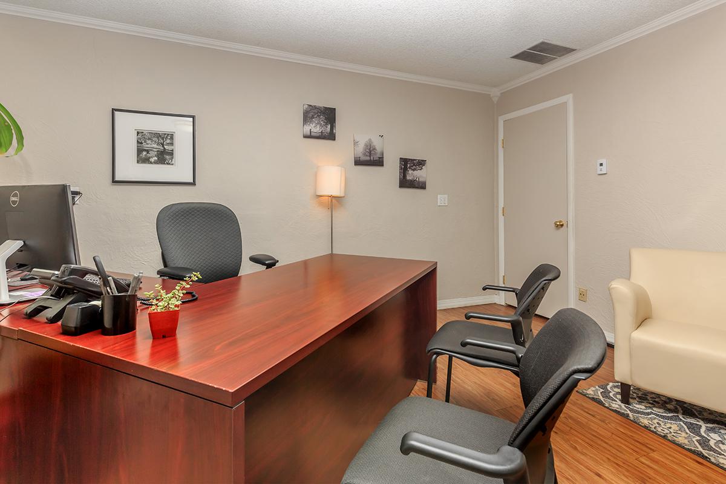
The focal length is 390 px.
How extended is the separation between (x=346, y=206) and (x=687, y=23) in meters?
2.99

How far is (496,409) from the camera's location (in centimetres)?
219

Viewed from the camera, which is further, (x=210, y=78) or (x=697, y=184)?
(x=210, y=78)

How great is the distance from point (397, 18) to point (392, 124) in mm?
1284

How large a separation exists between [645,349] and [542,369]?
5.05 feet

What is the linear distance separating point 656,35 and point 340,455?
12.0 ft

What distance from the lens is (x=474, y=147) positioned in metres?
4.52

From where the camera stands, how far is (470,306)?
4566 mm

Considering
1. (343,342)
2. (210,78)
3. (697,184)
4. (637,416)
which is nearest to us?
(343,342)

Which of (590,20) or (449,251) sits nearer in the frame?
(590,20)

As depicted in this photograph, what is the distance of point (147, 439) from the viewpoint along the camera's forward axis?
2.56 feet

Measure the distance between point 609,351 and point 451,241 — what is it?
1854mm

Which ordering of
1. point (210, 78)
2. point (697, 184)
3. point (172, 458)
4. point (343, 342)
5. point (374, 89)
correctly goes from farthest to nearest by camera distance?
1. point (374, 89)
2. point (210, 78)
3. point (697, 184)
4. point (343, 342)
5. point (172, 458)

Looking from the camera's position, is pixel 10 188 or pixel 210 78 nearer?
pixel 10 188

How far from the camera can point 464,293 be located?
4.55m

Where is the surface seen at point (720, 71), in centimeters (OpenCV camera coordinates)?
(240, -115, 262)

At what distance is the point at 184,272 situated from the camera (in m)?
2.12

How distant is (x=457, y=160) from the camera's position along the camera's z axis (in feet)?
14.6

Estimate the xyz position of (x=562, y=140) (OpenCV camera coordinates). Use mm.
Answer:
(1907, -972, 3736)

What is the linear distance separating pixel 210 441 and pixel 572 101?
4043 millimetres

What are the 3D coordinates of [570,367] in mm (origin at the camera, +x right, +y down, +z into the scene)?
(382, 231, 721)

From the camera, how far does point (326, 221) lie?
389 cm

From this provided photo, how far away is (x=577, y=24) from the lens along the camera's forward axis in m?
3.00
